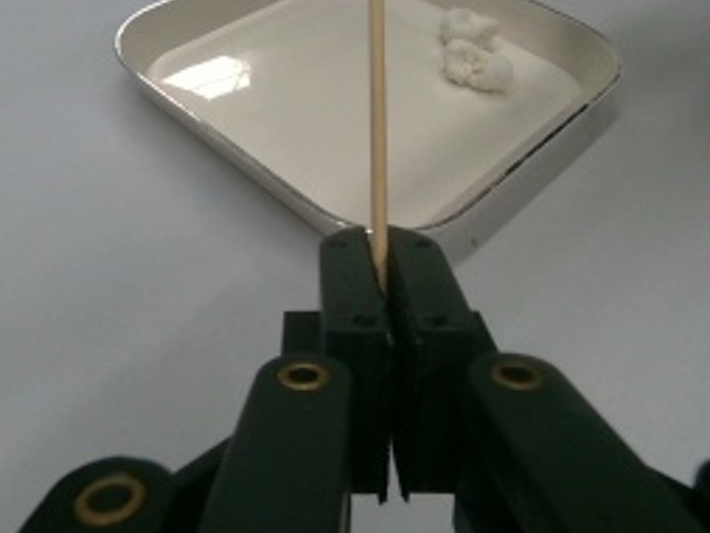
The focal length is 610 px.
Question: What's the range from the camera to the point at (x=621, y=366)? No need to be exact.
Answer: 17cm

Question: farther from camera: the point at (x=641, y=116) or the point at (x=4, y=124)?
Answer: the point at (x=641, y=116)

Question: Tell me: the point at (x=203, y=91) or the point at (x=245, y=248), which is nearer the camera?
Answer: the point at (x=245, y=248)

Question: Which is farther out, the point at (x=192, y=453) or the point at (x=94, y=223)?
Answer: the point at (x=94, y=223)

